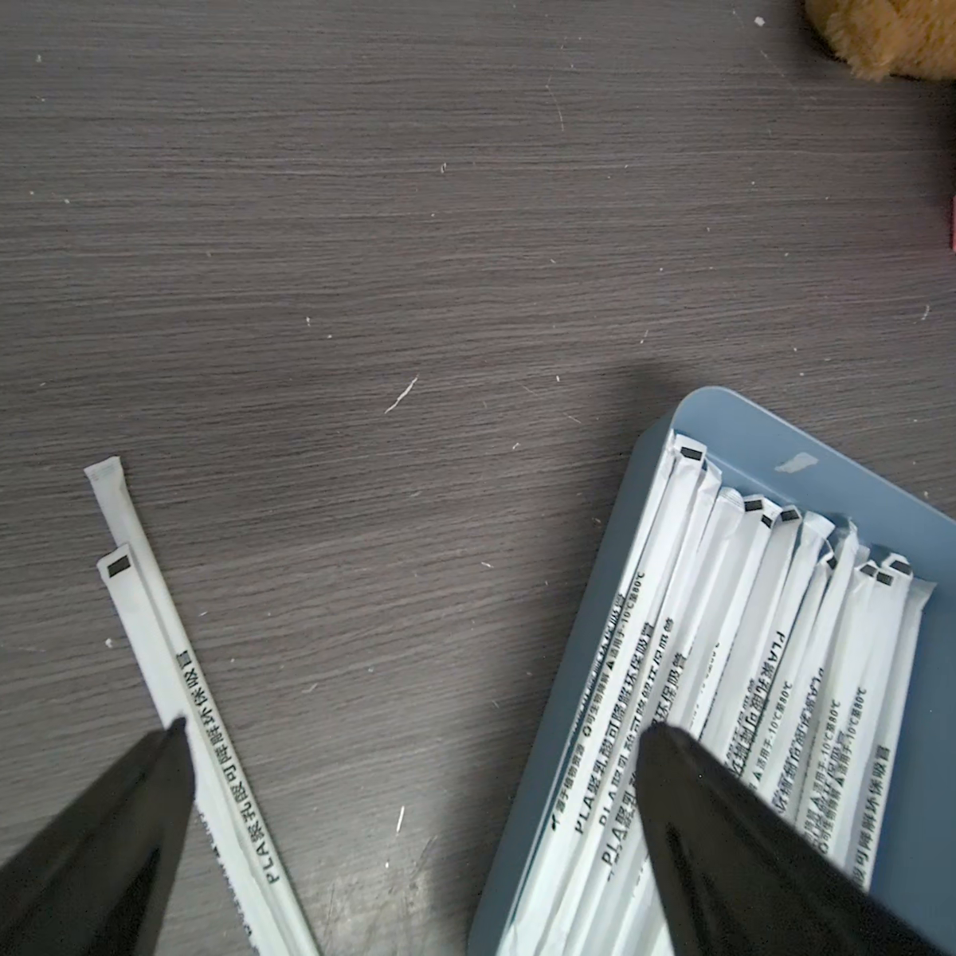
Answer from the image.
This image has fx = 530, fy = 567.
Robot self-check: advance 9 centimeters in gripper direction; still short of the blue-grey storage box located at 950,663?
Yes
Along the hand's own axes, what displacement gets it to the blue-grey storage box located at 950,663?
26.4 centimeters right, 10.8 centimeters down and 12.6 centimeters forward
